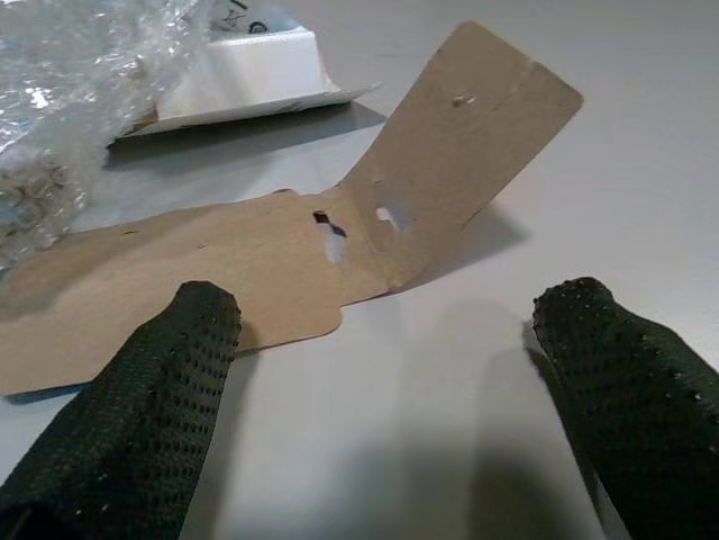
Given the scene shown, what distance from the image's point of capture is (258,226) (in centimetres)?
13.5

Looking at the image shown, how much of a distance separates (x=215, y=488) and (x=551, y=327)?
0.245ft

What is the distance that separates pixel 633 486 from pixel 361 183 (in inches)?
4.32

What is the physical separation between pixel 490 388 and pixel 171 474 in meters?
0.065

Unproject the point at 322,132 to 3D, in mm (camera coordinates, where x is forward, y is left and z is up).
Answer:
(189, 15, 55)

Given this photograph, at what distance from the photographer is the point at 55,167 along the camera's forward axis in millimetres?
133

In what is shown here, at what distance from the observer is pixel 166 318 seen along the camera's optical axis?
3.01 inches

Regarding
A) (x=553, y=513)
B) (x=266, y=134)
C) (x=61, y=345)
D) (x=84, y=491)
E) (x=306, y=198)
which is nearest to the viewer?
(x=84, y=491)

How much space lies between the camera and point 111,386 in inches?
2.46

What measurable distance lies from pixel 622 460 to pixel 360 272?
75 mm

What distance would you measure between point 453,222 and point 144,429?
8.6 centimetres

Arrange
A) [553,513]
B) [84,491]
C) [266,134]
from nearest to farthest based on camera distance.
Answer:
[84,491], [553,513], [266,134]

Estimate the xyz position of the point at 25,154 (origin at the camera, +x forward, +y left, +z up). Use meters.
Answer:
(0.125, 0.092, 0.030)

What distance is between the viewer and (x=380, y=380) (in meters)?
0.101

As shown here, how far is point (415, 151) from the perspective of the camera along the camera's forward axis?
136mm

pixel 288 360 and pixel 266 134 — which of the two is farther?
pixel 266 134

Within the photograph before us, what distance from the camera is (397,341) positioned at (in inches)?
4.25

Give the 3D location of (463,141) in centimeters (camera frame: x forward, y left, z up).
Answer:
(12.2, -2.8, 3.3)

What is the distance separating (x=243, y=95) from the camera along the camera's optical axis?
0.593 feet

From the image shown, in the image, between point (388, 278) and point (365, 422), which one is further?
point (388, 278)

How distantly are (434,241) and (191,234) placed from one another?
70 millimetres

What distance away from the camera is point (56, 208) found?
138mm

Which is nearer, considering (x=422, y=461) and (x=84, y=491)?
(x=84, y=491)
